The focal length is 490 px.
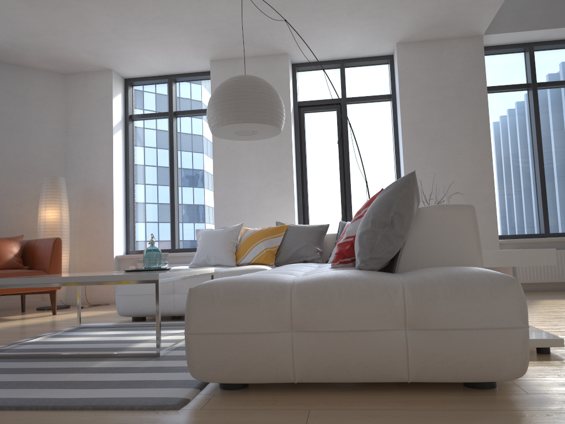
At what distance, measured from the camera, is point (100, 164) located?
20.5ft

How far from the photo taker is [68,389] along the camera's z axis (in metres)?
1.96

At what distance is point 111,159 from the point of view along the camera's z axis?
6.24 m

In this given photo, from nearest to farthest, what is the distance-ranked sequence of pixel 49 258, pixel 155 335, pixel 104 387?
pixel 104 387
pixel 155 335
pixel 49 258

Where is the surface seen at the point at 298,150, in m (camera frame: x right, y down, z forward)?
(0.20, -0.78, 6.27)

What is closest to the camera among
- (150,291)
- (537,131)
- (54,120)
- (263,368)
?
(263,368)

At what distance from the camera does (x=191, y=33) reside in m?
5.41

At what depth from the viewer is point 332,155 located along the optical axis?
6335 millimetres

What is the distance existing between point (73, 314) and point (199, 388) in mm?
3533

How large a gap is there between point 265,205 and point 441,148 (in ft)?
7.11

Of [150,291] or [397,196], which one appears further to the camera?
[150,291]

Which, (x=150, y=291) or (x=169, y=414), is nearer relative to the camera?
(x=169, y=414)

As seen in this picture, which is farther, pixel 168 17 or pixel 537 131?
pixel 537 131

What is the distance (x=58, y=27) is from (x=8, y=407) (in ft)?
14.9

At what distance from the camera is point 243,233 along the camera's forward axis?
4882 millimetres

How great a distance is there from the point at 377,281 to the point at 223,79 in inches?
191

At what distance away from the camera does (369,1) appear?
4869mm

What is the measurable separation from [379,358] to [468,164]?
4416 millimetres

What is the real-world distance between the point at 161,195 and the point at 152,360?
14.3 feet

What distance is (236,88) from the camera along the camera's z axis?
11.5 ft

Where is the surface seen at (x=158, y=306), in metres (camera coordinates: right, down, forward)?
(-0.66, 0.50, 2.59)

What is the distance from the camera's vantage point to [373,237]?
7.00ft

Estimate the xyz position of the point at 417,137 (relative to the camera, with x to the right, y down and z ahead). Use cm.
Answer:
(158, -88, 575)
